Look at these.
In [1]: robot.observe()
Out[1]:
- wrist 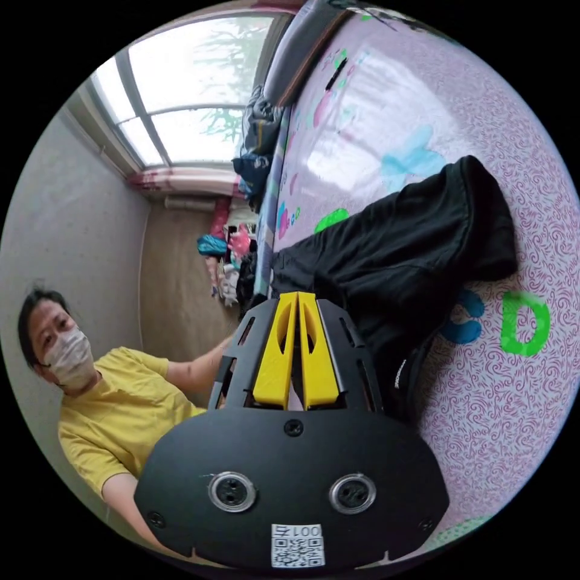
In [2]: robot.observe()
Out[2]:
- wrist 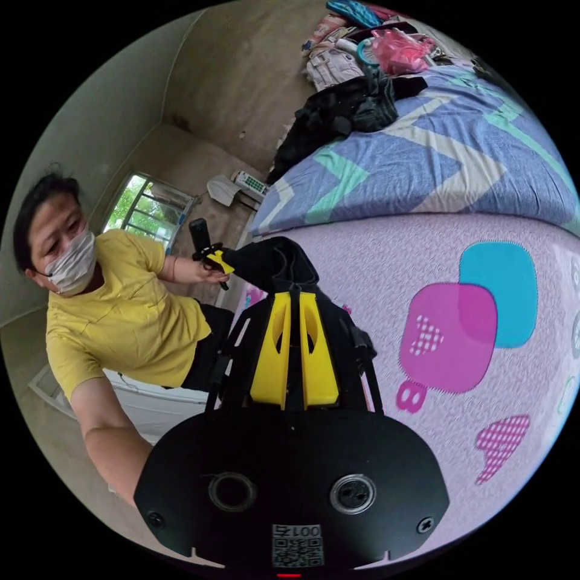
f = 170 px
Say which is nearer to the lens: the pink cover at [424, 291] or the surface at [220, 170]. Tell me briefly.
The pink cover at [424, 291].
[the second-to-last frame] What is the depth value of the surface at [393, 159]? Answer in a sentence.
That's 15.4 cm.
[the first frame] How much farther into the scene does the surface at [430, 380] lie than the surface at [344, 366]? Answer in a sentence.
The surface at [430, 380] is 3.7 cm farther back.
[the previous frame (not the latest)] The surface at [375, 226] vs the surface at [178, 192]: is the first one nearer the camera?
Yes.
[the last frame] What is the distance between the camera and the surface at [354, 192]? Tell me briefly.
Looks like 30.2 cm.
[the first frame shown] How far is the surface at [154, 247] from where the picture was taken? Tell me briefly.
Around 233.6 cm.
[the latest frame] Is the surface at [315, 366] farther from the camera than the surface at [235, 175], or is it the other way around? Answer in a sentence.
It would be the surface at [235, 175].
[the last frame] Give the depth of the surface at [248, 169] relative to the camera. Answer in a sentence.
It's roughly 263.7 cm from the lens.
